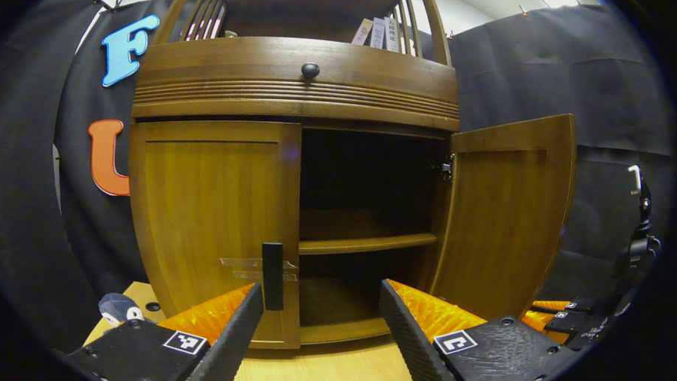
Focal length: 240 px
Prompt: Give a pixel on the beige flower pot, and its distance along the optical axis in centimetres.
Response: The camera can't see the beige flower pot from here.

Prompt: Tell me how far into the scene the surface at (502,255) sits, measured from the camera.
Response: Estimated at 27.6 cm.

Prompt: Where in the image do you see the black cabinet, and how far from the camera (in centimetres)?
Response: I can't spot any black cabinet.

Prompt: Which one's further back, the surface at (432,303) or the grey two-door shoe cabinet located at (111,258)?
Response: I'd need a view that shows the grey two-door shoe cabinet, and this one doesn't.

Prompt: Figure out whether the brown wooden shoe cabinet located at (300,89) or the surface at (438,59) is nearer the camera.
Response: The brown wooden shoe cabinet located at (300,89) is closer to the camera.

